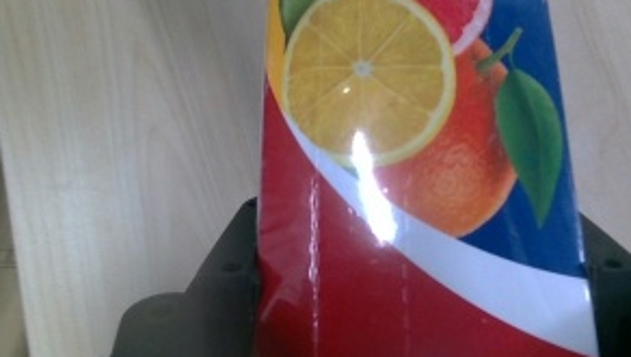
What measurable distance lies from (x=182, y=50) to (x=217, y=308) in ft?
0.597

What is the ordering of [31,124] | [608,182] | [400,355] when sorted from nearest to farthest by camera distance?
[400,355] → [608,182] → [31,124]

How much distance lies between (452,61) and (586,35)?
0.165 m

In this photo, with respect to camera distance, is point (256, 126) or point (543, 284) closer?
point (543, 284)

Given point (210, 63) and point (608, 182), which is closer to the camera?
point (608, 182)

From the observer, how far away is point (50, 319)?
0.198 metres

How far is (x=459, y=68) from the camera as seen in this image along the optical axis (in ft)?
0.205

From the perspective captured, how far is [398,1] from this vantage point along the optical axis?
66 millimetres

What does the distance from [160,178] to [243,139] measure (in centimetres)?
3.9

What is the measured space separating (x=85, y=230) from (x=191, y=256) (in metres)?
0.049

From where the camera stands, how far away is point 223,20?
0.224 m

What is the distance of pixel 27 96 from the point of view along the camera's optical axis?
0.231m

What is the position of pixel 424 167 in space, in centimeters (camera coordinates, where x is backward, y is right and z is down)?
(-6.0, 1.4, -0.1)

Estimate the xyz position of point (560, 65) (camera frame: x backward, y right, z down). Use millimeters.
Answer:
(-188, 102, -47)

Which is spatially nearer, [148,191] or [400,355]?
[400,355]

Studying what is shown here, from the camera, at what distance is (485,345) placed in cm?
5.5

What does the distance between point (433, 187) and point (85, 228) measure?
0.611ft

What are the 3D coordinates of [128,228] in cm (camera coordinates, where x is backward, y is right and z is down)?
(-20.3, -7.7, 2.1)

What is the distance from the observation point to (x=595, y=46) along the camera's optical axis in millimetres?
188

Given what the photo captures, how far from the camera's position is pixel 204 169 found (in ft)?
0.671

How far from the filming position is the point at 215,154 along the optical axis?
0.674 feet

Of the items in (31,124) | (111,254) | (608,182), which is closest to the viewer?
(608,182)
